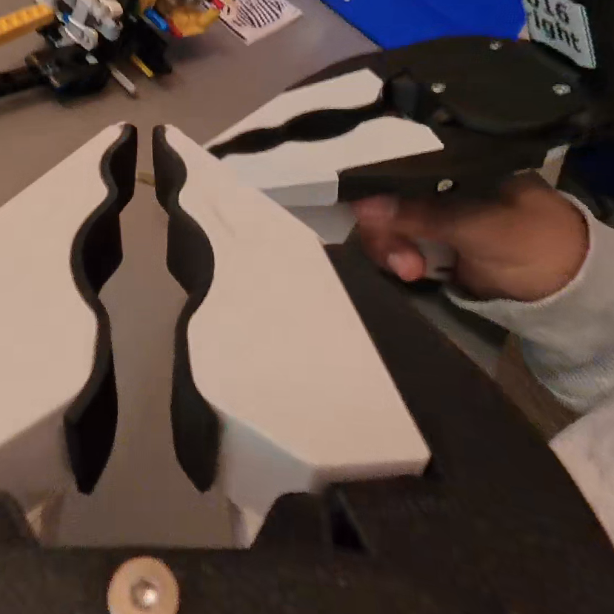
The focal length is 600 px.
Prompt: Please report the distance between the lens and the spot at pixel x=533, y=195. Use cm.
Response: roughly 27.9 cm

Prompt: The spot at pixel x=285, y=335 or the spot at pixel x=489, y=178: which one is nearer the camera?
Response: the spot at pixel x=285, y=335

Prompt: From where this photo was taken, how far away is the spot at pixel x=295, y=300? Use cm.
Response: roughly 8.9 cm

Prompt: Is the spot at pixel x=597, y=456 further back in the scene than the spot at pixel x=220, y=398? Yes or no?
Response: yes

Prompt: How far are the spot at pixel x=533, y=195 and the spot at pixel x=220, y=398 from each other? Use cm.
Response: roughly 23.7 cm

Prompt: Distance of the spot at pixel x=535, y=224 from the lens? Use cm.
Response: roughly 27.8 cm

